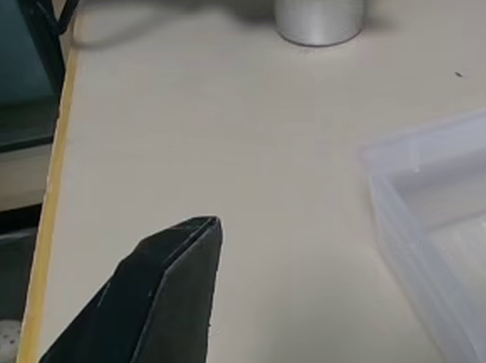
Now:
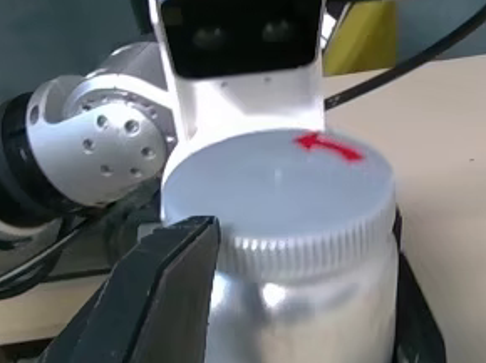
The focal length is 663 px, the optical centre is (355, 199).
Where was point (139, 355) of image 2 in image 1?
on the gripper
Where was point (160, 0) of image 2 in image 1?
out of view
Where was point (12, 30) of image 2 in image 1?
out of view
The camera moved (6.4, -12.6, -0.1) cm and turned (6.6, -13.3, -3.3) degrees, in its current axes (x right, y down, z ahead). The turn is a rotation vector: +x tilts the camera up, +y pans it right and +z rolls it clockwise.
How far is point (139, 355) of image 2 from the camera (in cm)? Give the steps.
Match in image 1: it moves with the camera, so can't triangulate
Estimated depth ≈ 8.8 cm
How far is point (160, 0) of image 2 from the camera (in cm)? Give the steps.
Match in image 1: out of view, so can't triangulate
Estimated depth ≈ 17.4 cm
